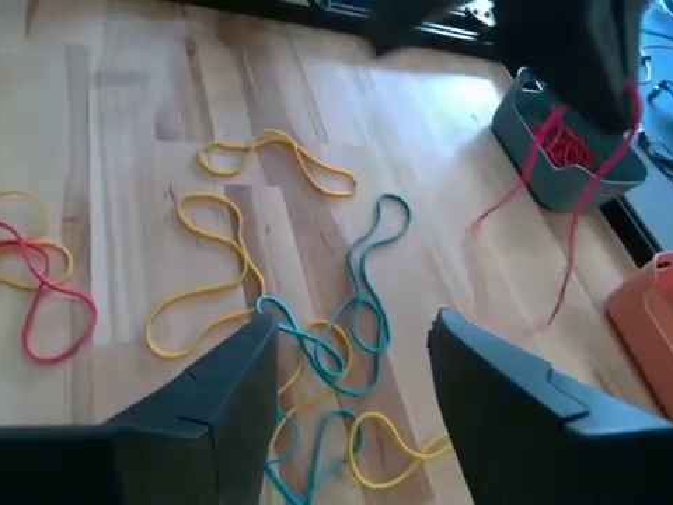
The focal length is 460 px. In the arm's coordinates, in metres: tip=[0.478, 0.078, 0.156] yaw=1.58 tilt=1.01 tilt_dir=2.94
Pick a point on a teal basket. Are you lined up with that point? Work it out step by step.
Teal basket: pixel (558, 184)
Where the gripper would land if lowered vertically: (241, 458)
Gap right in the picture ~ 0.272 m
Gap up in the picture ~ 0.250 m
Picture right, in the arm's axes = (cos(yaw), sin(yaw)) = (cos(1.58), sin(1.58)) = (-0.009, 1.000)
Picture up, in the arm's axes = (-sin(yaw), cos(yaw)) = (-1.000, -0.009)
Move = gap right * picture right + gap up * picture up = 0.272 * (-0.009, 1.000) + 0.250 * (-1.000, -0.009) = (-0.252, 0.270) m
Target = tip + move = (0.478, 0.078) + (-0.252, 0.270) = (0.226, 0.348) m
Length of the move = sqrt((-0.252)**2 + 0.270**2) = 0.369 m
Lined up (within 0.02 m)? 0.369 >= 0.02, so no
